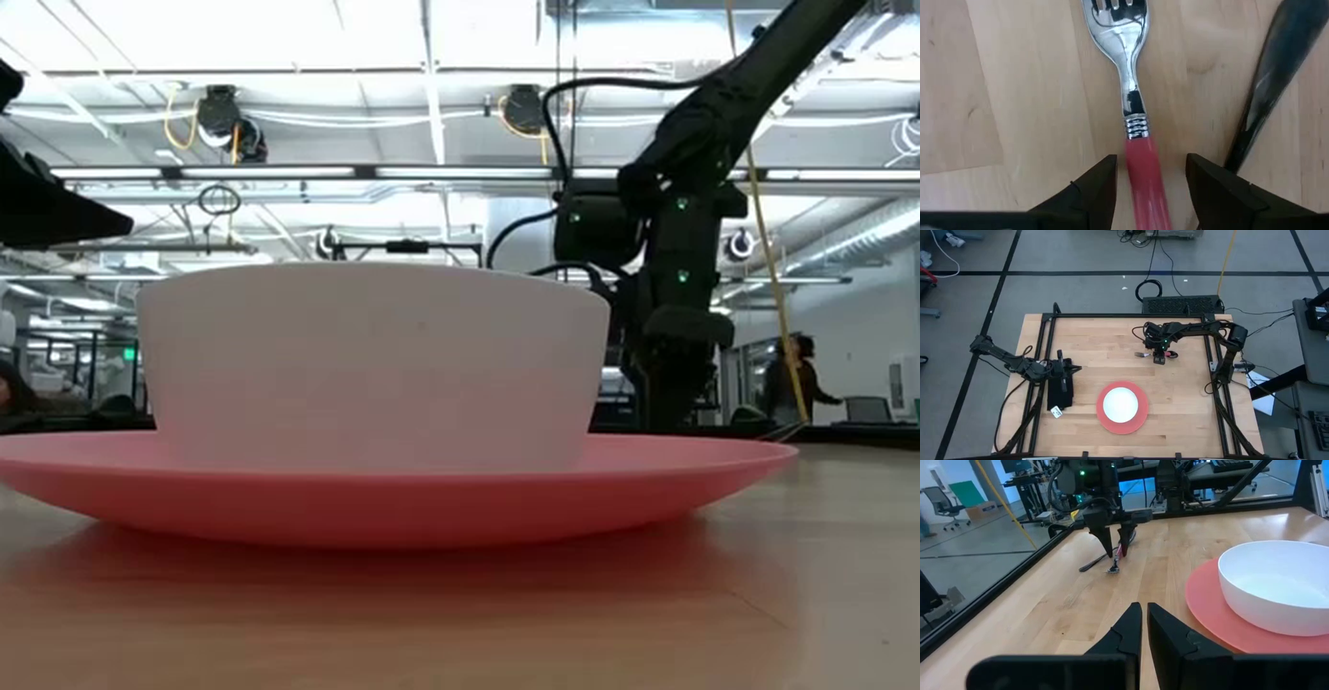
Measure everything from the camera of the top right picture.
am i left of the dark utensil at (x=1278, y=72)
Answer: Yes.
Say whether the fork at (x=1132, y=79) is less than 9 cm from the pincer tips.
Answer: Yes.
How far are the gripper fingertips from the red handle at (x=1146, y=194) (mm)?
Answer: Close to 15 mm.
